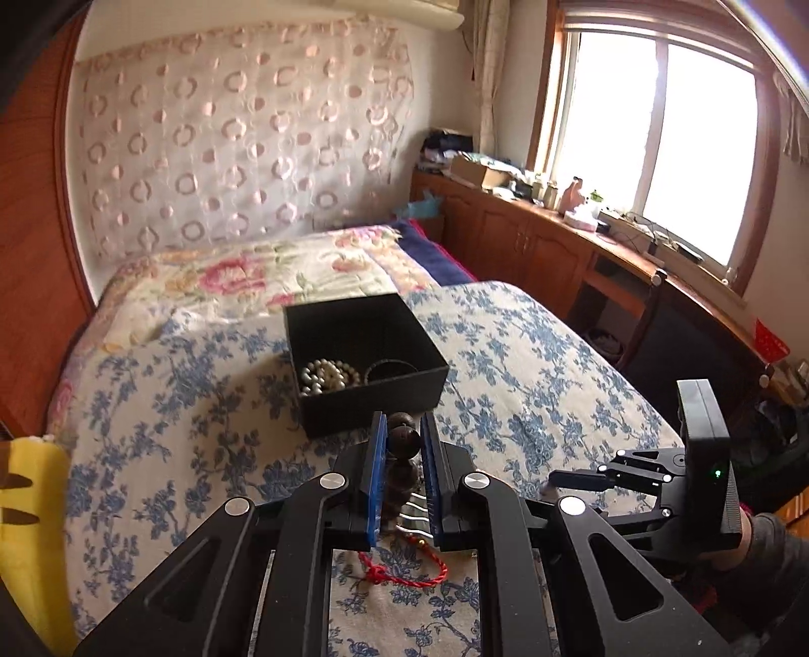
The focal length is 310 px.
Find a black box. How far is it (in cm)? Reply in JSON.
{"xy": [360, 331], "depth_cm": 35.3}
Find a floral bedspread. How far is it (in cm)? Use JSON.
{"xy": [186, 420], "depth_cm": 24.0}
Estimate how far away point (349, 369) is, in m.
0.32
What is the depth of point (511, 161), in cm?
178.7
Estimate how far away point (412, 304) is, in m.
0.44
